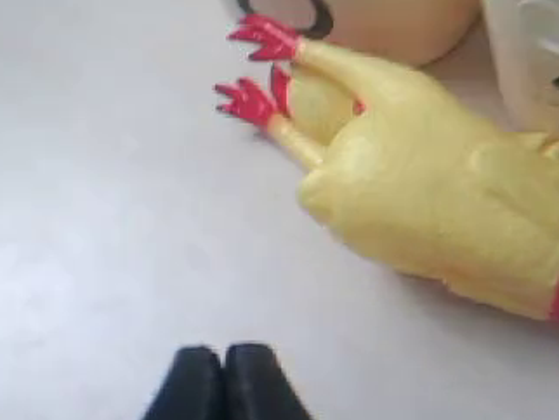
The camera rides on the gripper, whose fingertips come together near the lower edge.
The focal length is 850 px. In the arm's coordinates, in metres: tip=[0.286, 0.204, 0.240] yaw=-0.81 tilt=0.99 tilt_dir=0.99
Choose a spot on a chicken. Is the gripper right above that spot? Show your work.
Chicken: at (471, 205)
Going straight down, the gripper lands: below the picture
Error right in the picture: about 0.040 m
Error up in the picture: about 0.141 m
Picture right, in the arm's axes = (cos(yaw), sin(yaw)) = (cos(-0.81), sin(-0.81)) = (0.689, -0.724)
Picture up, in the arm's axes = (-sin(yaw), cos(yaw)) = (0.724, 0.689)
Move = error right * picture right + error up * picture up = 0.040 * (0.689, -0.724) + 0.141 * (0.724, 0.689) = (0.130, 0.068) m
New position = tip + move = (0.286, 0.204) + (0.130, 0.068) = (0.416, 0.272) m
Distance to move = sqrt(0.130^2 + 0.068^2) = 0.147 m
Lined up (within 0.02 m)? 0.147 >= 0.02, so no
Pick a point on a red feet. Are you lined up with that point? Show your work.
Red feet: at (278, 42)
Going straight down, the gripper lands: below the picture
Error right in the picture: about -0.040 m
Error up in the picture: about 0.271 m
Picture right, in the arm's axes = (cos(yaw), sin(yaw)) = (cos(-0.81), sin(-0.81)) = (0.689, -0.724)
Picture up, in the arm's axes = (-sin(yaw), cos(yaw)) = (0.724, 0.689)
Move = error right * picture right + error up * picture up = -0.040 * (0.689, -0.724) + 0.271 * (0.724, 0.689) = (0.169, 0.216) m
New position = tip + move = (0.286, 0.204) + (0.169, 0.216) = (0.455, 0.420) m
Distance to move = sqrt(0.169^2 + 0.216^2) = 0.274 m
Lined up (within 0.02 m)? 0.274 >= 0.02, so no
